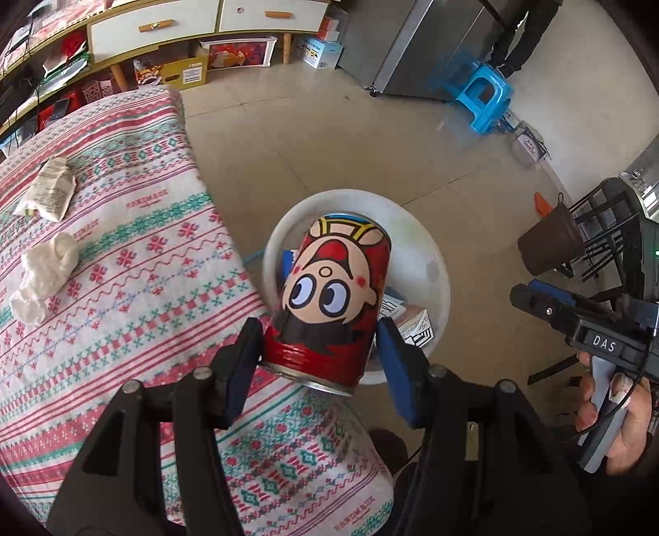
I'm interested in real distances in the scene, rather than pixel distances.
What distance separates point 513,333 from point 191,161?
3.251 feet

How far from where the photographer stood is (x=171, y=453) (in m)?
0.106

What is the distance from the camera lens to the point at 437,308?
234 millimetres

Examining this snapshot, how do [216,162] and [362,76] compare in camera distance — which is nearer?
[216,162]

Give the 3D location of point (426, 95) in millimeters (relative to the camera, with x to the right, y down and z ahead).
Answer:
(624, -948, 1144)

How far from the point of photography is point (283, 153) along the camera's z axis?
0.675m

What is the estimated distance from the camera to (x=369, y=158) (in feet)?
2.540

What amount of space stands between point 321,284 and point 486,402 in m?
0.081

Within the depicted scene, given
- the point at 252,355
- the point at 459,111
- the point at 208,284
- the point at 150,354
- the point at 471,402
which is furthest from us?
the point at 459,111

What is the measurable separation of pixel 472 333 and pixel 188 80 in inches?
50.26

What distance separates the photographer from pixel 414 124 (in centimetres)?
100.4

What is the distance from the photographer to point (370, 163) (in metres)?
0.765

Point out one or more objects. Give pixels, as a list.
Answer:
- crumpled white tissue [43, 280]
- creased printed wrapper [47, 190]

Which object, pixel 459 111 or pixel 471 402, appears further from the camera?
pixel 459 111

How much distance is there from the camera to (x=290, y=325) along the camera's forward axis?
101 mm

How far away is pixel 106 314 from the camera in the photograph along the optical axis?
0.427 feet

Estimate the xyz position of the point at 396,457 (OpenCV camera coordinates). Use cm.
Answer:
(14.8, 37.5, 35.4)

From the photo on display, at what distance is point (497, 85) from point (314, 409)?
1933 mm
